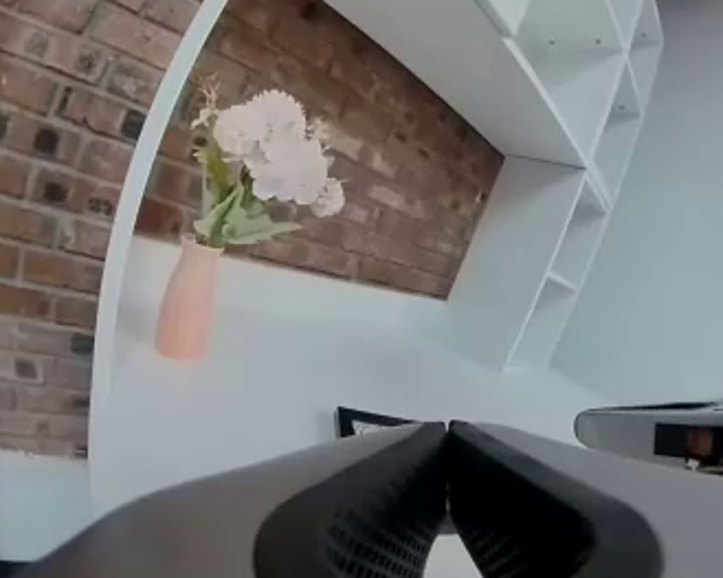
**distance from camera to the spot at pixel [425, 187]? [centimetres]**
about 78.2cm

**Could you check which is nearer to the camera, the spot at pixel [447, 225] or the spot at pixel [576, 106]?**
the spot at pixel [576, 106]

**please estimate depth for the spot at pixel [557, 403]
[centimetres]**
about 64.2cm

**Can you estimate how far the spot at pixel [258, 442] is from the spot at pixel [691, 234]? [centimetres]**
about 131.9cm

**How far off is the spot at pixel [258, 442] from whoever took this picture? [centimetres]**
about 31.1cm

